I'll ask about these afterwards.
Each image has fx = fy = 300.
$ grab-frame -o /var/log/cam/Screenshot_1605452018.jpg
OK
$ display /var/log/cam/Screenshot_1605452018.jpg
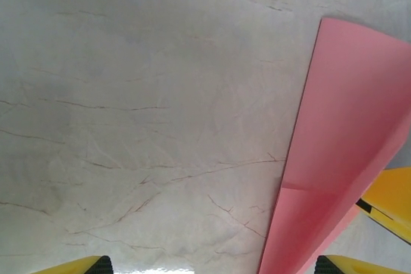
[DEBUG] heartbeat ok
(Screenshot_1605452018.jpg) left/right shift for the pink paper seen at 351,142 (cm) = 9.4 right
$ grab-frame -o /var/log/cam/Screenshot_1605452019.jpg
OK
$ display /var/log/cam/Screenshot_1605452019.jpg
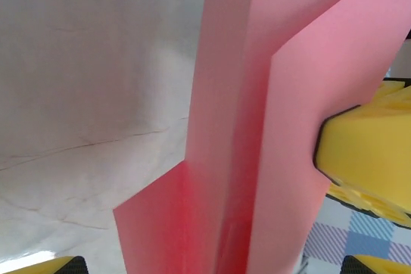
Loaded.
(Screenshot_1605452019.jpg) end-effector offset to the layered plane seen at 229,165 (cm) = 0.4 right / 3.5 up / 0.3 forward
